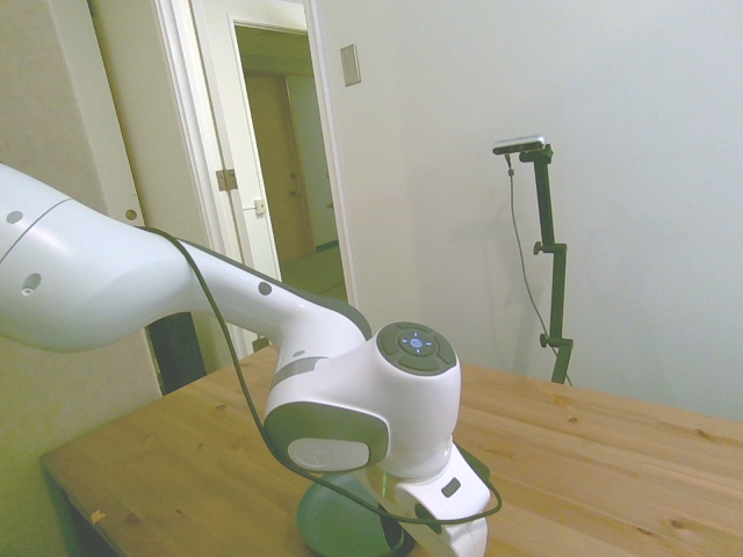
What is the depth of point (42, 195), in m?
0.318
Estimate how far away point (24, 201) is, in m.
0.306
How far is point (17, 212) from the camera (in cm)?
30.0
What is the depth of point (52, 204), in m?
0.318
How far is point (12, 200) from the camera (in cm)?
30.2
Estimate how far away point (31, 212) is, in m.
0.305
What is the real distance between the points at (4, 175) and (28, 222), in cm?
4.2
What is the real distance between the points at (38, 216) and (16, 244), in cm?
2.3
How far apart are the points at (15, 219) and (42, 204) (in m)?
0.020
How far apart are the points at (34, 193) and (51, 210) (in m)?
0.015
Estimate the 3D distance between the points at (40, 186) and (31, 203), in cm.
2.4
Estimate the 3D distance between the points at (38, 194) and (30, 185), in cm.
1.0
